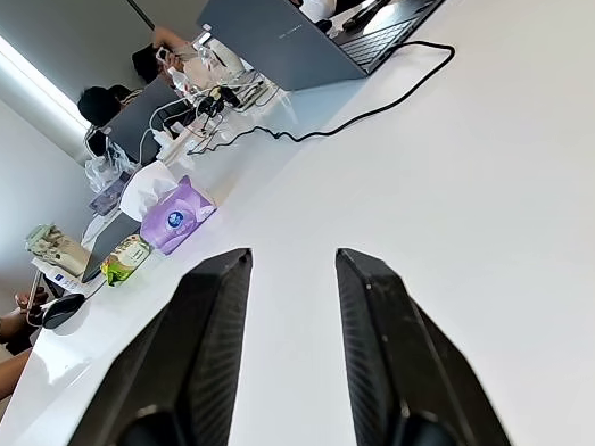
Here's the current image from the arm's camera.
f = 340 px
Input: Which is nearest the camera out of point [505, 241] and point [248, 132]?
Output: point [505, 241]
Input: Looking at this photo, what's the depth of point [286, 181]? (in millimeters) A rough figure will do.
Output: 497
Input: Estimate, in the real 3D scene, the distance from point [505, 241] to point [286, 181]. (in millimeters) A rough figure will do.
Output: 325
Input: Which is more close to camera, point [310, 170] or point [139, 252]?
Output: point [310, 170]
